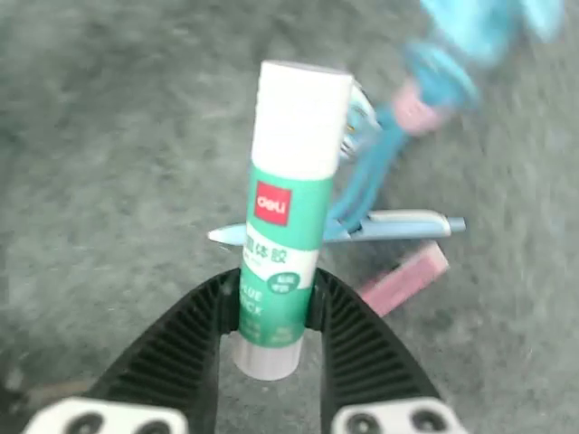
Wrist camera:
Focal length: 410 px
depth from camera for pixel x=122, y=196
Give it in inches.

8.2 in

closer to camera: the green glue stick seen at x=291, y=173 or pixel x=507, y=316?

The green glue stick seen at x=291, y=173

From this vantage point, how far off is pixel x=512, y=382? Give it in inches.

10.3 in

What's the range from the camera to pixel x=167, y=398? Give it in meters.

0.079 m

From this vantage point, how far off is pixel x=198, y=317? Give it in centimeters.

10.4 cm

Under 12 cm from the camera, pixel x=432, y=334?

No

